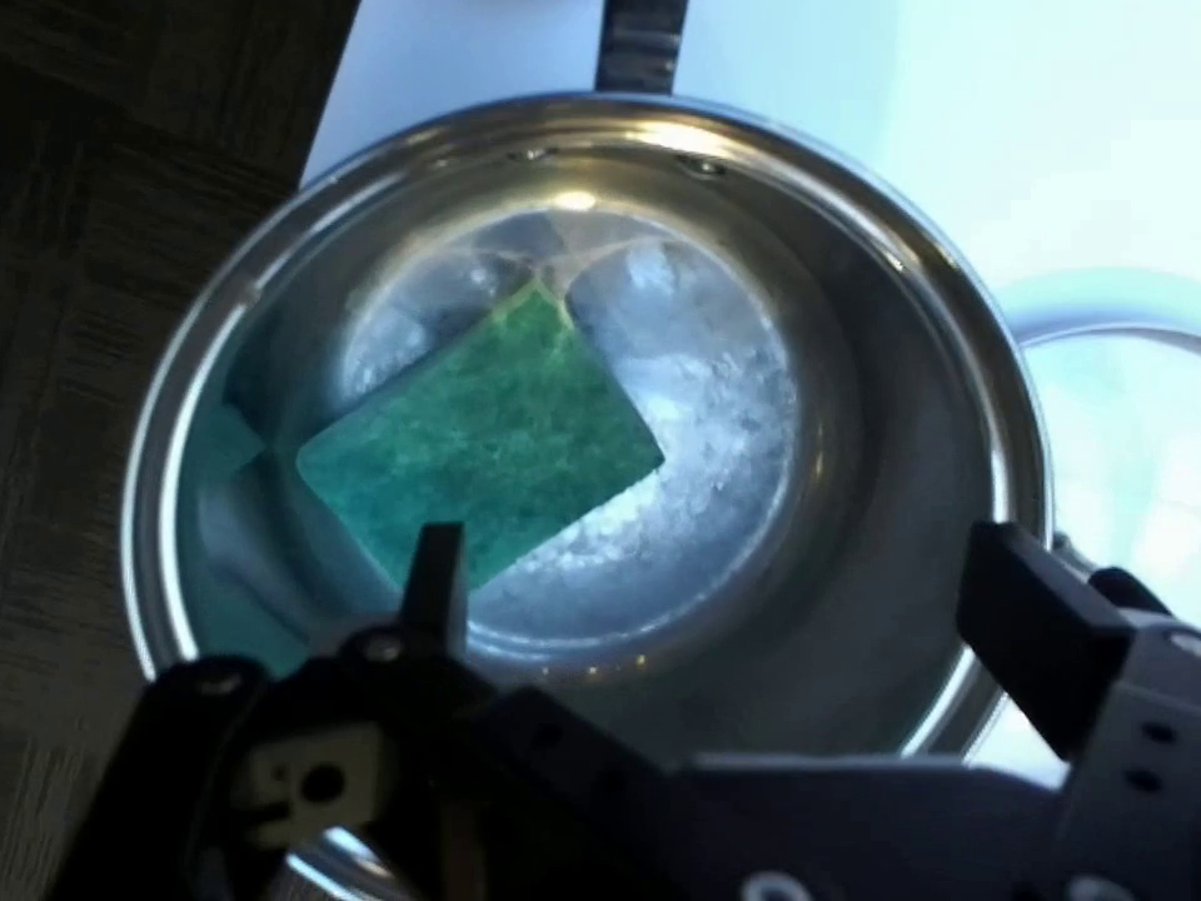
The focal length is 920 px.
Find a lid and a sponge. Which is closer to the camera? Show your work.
Lid: pixel (1167, 463), depth ~ 28.0 cm
Sponge: pixel (488, 437), depth ~ 25.0 cm
Depths: 25.0 < 28.0
Answer: sponge
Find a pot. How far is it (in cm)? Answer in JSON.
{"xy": [893, 402], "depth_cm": 22.4}
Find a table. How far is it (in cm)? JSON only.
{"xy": [981, 150], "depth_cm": 25.2}
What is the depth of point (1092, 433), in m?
0.276
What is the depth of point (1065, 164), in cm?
25.4
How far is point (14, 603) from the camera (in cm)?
92.3
